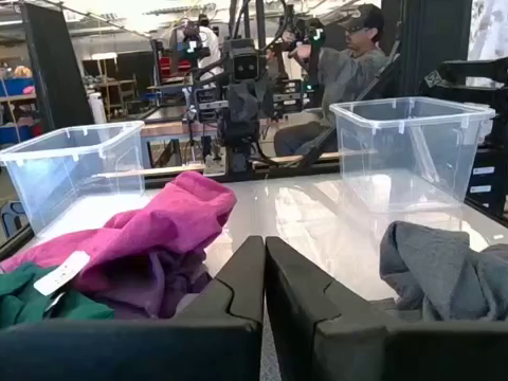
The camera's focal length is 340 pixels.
Prompt: In this wrist-cam shot, should you move up or down to point straight at the grey cloth at 504,284?
Response: Down.

Prompt: Measure the sideways offset of the grey cloth at 504,284 from the jaws.
Response: 19.5 cm to the right.

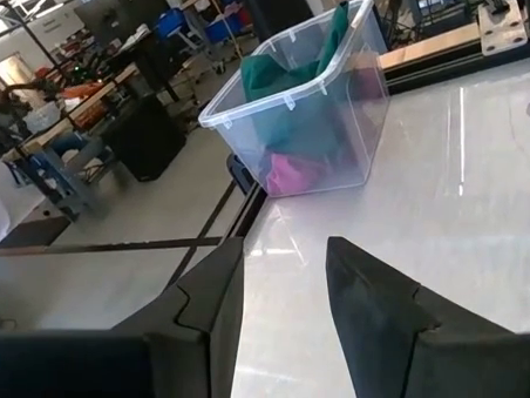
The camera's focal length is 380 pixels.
Prompt: Measure the sideways offset of the dark green towel at 303,135 from the jaws.
Response: 4.3 cm to the right.

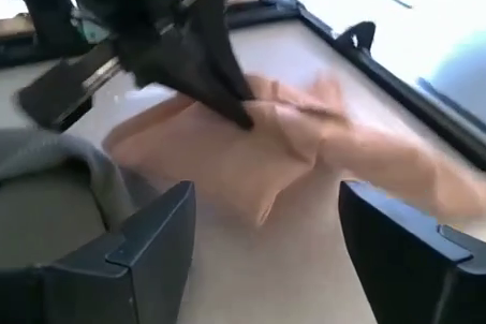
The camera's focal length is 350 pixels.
Prompt: Measure the sideways offset of the grey towel at 13,194 from the jaws.
Response: 14.2 cm to the left.

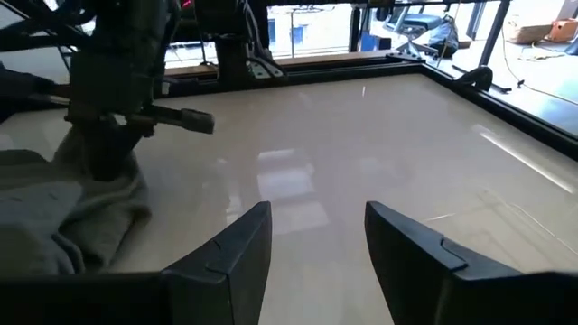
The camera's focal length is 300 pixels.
Prompt: Measure the sideways offset of the grey towel at 69,213 from the jaws.
Response: 16.6 cm to the left.

